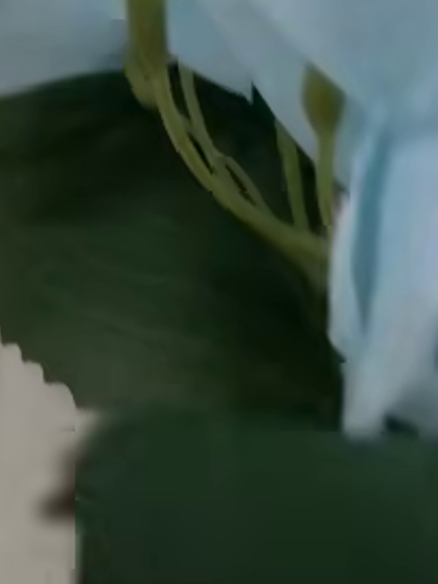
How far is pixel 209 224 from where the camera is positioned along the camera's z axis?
11.6cm

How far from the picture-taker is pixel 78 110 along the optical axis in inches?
5.11

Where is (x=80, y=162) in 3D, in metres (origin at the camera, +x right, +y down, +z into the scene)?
(-0.020, -0.019, 0.128)

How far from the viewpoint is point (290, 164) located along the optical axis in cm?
11.1

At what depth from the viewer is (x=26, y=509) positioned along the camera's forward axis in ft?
0.501

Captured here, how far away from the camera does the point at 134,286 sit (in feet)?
0.379

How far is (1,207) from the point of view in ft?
0.437

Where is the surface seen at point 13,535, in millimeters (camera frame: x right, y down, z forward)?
(-39, 46, 152)

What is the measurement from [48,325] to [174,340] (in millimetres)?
20

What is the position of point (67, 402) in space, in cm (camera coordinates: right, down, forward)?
(-2.8, 2.0, 15.4)

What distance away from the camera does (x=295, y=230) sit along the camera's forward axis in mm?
109

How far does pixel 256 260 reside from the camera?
114 mm

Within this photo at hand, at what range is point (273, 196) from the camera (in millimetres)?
114
